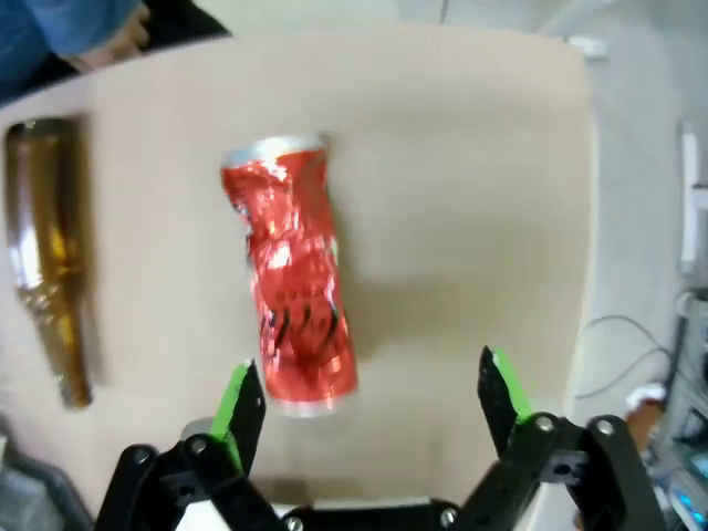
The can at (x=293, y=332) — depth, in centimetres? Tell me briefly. Relative to the camera, the can at (x=293, y=332) sits at a depth of 18.7 centimetres.
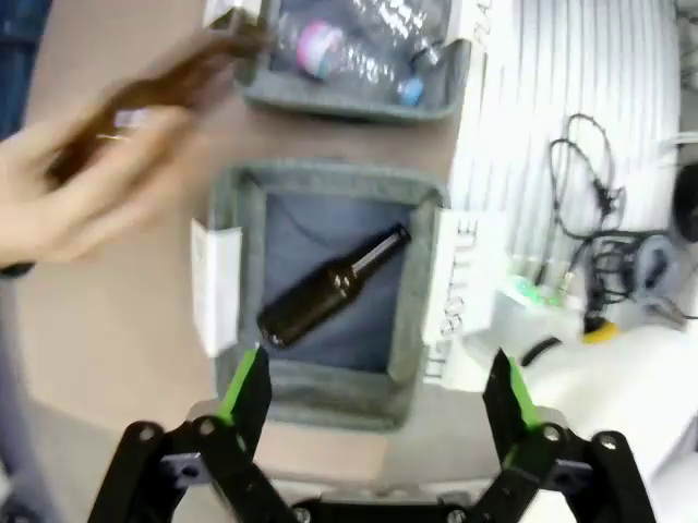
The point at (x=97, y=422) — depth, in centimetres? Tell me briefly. Relative to the camera, the point at (x=97, y=422) sits at a depth of 51.0 centimetres.
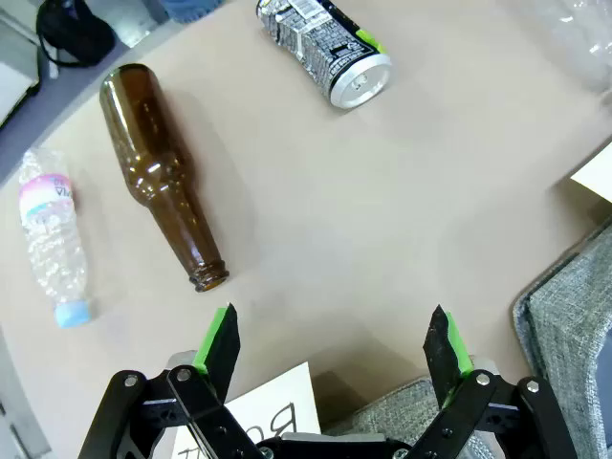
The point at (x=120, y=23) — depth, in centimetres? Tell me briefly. Relative to the camera, the point at (x=120, y=23) sits at a depth of 132.1 centimetres.
